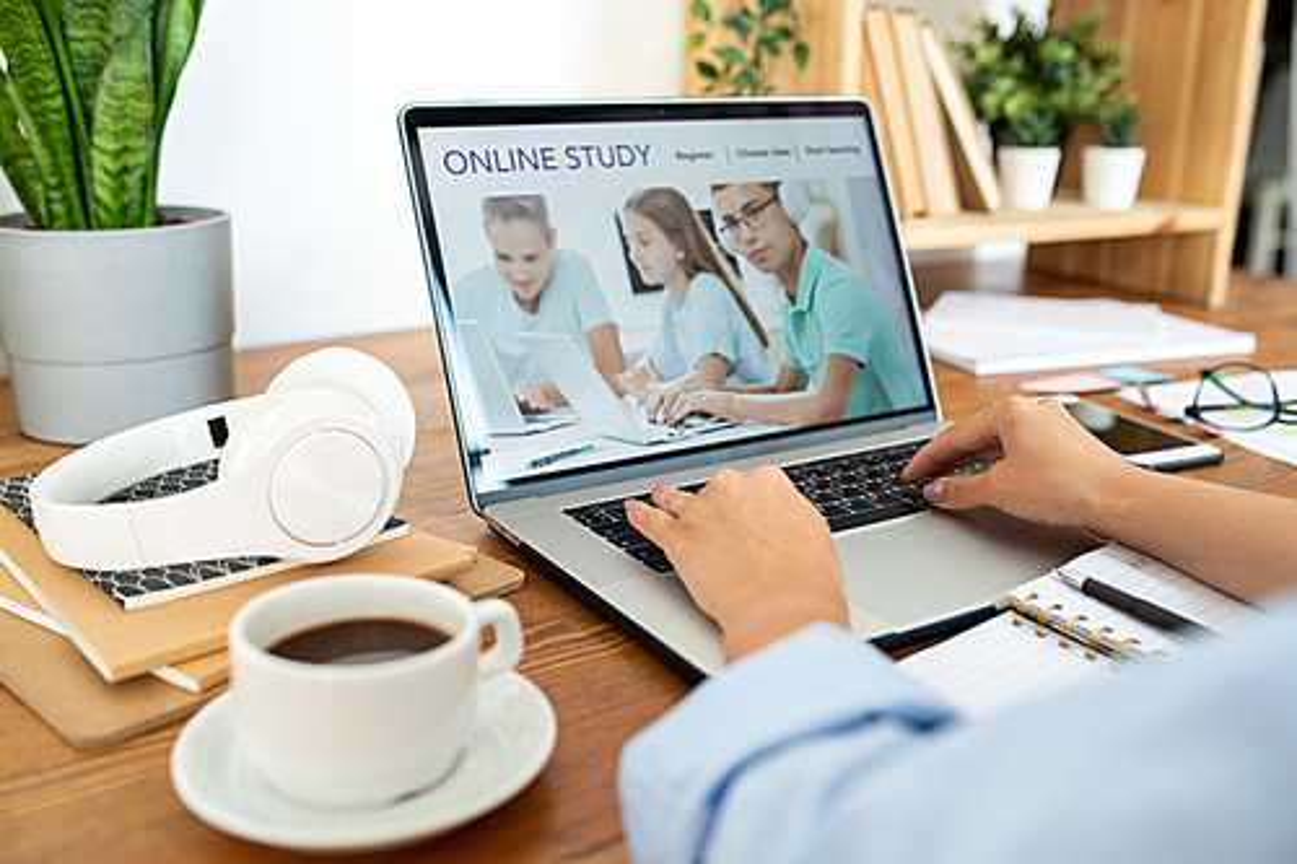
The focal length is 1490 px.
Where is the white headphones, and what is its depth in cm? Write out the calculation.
Position in the image: (263, 473)
Edge pixels: (37, 530), (413, 426)
Apparent span = √((413 − 37)² + (530 − 426)²) = 390 px
Actual span ≈ 18.4 cm
Depth = focal length × actual span ÷ apparent span = 1490 × 18.4 ÷ 390 = 70.3 cm
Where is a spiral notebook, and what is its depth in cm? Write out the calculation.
Position in the image: (1072, 634)
Edge pixels: (906, 673), (1254, 608)
Apparent span = √((1254 − 906)² + (673 − 608)²) = 354 px
Actual span ≈ 16.2 cm
Depth = focal length × actual span ÷ apparent span = 1490 × 16.2 ÷ 354 = 68.2 cm
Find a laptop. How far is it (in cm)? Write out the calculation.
Position in the image: (603, 468)
Edge pixels: (473, 105), (950, 629)
Apparent span = √((950 − 473)² + (629 − 105)²) = 709 px
Actual span ≈ 42.2 cm
Depth = focal length × actual span ÷ apparent span = 1490 × 42.2 ÷ 709 = 88.7 cm
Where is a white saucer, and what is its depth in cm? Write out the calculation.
Position in the image: (390, 826)
Edge pixels: (182, 800), (548, 756)
Apparent span = √((548 − 182)² + (800 − 756)²) = 369 px
Actual span ≈ 14.0 cm
Depth = focal length × actual span ÷ apparent span = 1490 × 14.0 ÷ 369 = 56.5 cm
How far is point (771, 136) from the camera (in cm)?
100.4
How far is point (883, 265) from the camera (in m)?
1.026
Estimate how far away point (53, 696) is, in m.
0.648
